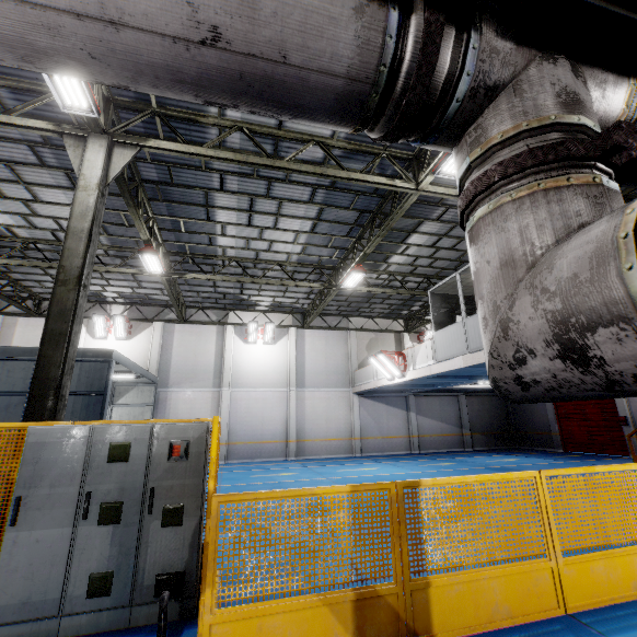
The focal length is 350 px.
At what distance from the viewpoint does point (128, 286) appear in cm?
1875

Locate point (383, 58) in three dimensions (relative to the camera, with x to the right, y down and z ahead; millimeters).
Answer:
(209, -834, 1094)

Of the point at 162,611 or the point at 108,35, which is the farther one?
the point at 162,611

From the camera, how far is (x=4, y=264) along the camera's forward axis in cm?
1333

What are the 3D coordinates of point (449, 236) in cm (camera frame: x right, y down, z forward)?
(529, -330, 1394)

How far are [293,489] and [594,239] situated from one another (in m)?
3.62

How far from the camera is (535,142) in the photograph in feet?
3.64

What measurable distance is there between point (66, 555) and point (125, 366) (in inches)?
383

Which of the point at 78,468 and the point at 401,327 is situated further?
the point at 401,327

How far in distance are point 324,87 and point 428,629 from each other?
16.0 feet

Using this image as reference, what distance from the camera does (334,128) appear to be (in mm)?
1363

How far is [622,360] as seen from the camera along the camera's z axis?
0.81 metres

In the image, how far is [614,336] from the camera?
0.80m

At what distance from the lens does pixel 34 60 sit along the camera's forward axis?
1.06m

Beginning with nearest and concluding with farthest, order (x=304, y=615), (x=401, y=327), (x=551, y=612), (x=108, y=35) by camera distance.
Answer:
(x=108, y=35), (x=304, y=615), (x=551, y=612), (x=401, y=327)

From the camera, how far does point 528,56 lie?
3.85ft

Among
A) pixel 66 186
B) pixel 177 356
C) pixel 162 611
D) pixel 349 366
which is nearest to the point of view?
pixel 162 611

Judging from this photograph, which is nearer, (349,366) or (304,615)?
(304,615)

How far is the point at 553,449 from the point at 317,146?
23.3m

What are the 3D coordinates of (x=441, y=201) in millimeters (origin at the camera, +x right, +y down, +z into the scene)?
(4162, -3942, 11617)

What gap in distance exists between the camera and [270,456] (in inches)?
819

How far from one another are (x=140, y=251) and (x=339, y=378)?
581 inches

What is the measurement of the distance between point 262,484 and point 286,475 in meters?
2.12
